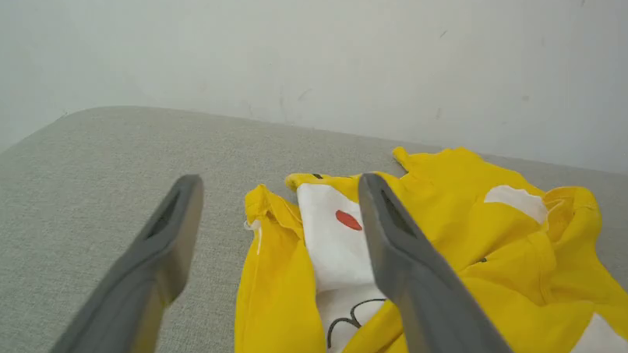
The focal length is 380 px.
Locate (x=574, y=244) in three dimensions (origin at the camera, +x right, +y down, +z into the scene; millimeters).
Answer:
(187, 48, 290)

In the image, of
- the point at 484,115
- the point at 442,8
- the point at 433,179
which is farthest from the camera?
the point at 484,115

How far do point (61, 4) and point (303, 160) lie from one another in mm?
525

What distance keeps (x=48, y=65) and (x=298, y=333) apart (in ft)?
2.385

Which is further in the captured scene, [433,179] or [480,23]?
[480,23]

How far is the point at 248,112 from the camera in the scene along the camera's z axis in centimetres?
67.0

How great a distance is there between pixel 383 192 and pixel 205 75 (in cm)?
60.5

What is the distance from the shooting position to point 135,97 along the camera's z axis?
0.676m

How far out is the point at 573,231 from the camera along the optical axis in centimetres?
29.2

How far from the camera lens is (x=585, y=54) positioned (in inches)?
22.18

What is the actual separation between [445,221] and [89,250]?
26.7 centimetres

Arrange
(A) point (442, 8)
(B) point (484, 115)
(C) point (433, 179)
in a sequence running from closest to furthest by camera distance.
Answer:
1. (C) point (433, 179)
2. (A) point (442, 8)
3. (B) point (484, 115)

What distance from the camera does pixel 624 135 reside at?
0.626m

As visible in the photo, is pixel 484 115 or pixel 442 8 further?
pixel 484 115

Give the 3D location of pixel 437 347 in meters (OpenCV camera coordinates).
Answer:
(0.019, 0.027, 0.066)

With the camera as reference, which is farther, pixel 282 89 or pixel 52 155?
pixel 282 89

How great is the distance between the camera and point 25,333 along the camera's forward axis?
227 millimetres

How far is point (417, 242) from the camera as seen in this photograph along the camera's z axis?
3.27 inches

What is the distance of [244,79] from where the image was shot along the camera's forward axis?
0.639m

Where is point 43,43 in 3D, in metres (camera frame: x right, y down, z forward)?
(-0.484, -0.235, 0.635)

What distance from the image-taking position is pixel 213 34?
60.0 centimetres

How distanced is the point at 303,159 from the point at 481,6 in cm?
36.1

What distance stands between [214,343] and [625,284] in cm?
29.8
